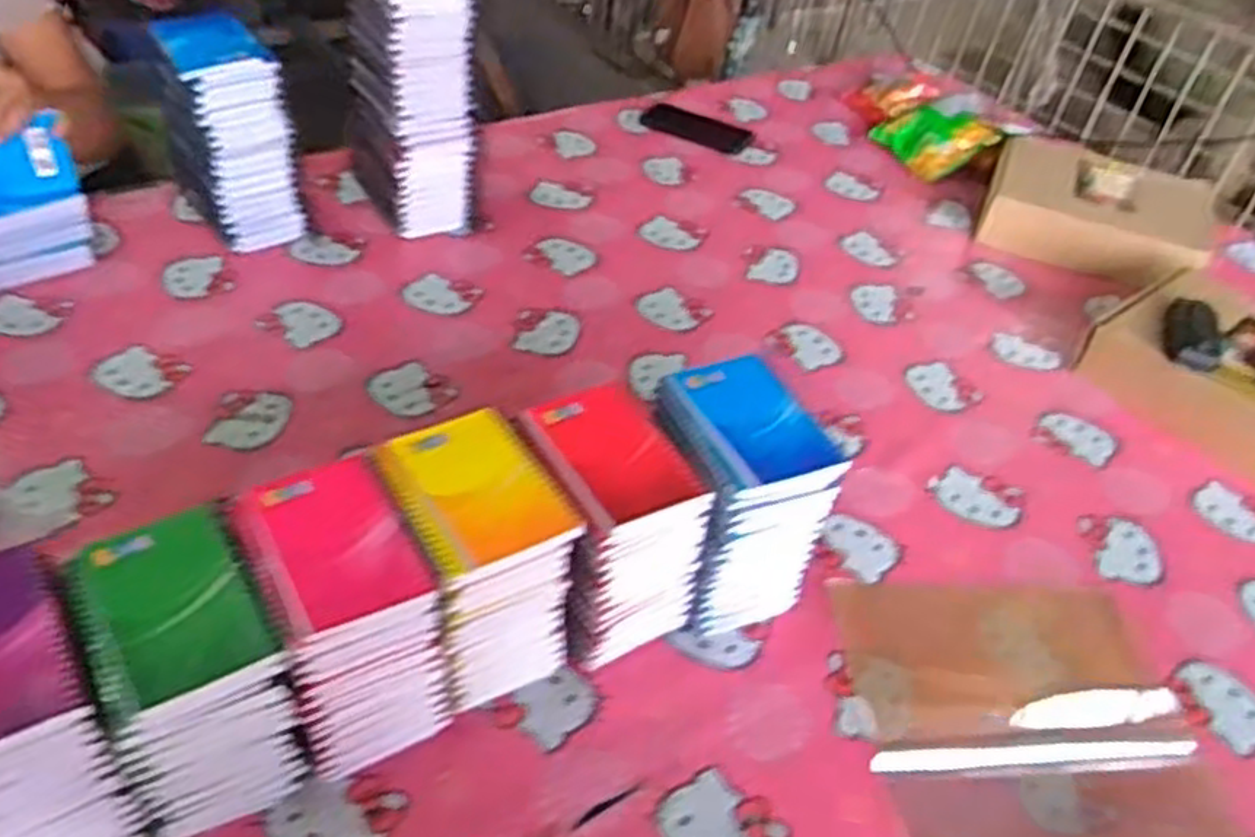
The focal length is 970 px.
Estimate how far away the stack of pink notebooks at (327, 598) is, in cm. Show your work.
Opposite edges: (301, 471), (397, 754)
Actual size ≈ 20.2 cm
Apparent size = √((397 − 301)² + (754 − 471)²) = 299 px
Distance from the camera = focal length × actual size / apparent size = 970 × 20.2 / 299 = 65.5 cm
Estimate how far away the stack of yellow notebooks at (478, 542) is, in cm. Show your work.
Opposite edges: (453, 418), (541, 681)
Actual size ≈ 20.0 cm
Apparent size = √((541 − 453)² + (681 − 418)²) = 277 px
Distance from the camera = focal length × actual size / apparent size = 970 × 20.0 / 277 = 70.0 cm
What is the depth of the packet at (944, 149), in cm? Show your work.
Opposite edges: (869, 132), (1003, 137)
Actual size ≈ 19.6 cm
Apparent size = √((1003 − 869)² + (137 − 132)²) = 134 px
Distance from the camera = focal length × actual size / apparent size = 970 × 19.6 / 134 = 141.9 cm
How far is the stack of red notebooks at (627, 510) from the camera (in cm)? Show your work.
Opposite edges: (594, 386), (650, 644)
Actual size ≈ 20.1 cm
Apparent size = √((650 − 594)² + (644 − 386)²) = 264 px
Distance from the camera = focal length × actual size / apparent size = 970 × 20.1 / 264 = 73.9 cm
